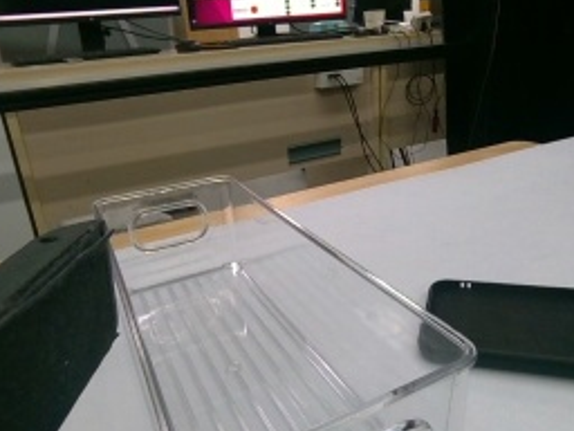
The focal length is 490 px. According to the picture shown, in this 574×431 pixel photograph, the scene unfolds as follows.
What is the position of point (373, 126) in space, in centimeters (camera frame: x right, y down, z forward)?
(32.2, -32.9, 179.5)

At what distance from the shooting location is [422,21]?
1.800 meters

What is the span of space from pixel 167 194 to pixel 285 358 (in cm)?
14.7

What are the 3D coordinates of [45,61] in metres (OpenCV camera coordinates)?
(-0.708, -0.453, 1.431)

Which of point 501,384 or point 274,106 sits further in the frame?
point 274,106

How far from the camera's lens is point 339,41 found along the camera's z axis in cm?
165.7

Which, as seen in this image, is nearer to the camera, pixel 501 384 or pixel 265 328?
pixel 501 384

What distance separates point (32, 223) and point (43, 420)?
1.447m

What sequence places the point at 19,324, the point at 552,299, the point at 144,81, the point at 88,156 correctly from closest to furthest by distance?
the point at 19,324, the point at 552,299, the point at 144,81, the point at 88,156

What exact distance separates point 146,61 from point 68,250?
1402 millimetres

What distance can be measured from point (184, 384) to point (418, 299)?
15.6cm

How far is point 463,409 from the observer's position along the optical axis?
161 millimetres

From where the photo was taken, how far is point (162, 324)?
12.37 inches

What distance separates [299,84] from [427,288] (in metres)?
1.369

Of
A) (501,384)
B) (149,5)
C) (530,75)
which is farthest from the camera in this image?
(149,5)

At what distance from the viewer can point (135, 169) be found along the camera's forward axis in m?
1.464

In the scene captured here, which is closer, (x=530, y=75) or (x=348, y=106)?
(x=530, y=75)

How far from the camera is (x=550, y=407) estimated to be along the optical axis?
223 millimetres

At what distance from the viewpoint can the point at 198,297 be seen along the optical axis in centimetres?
34.3

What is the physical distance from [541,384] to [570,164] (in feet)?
1.359

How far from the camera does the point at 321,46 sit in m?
1.601

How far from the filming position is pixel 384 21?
204.3 centimetres

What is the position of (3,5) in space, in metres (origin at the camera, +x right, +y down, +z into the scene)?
(-0.883, -0.654, 1.511)
